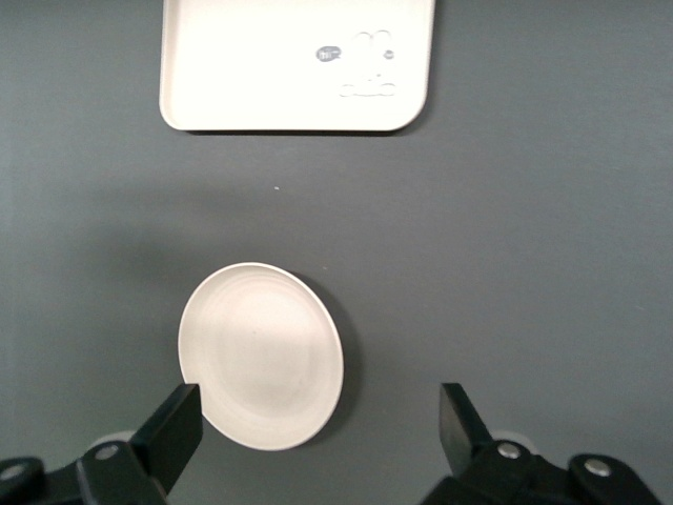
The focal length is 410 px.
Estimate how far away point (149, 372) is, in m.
0.506
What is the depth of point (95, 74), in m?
0.510
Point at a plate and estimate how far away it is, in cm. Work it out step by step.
Position in the image: (260, 346)
Edges: (216, 272), (307, 439)
Size in pixels = sqrt((307 - 216)**2 + (439 - 272)**2) = 190 px
Physical size ~ 19.7 cm
Depth = focal length * physical size / size in pixels = 410 * 19.7 / 190 = 42.5 cm
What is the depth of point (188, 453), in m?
0.141
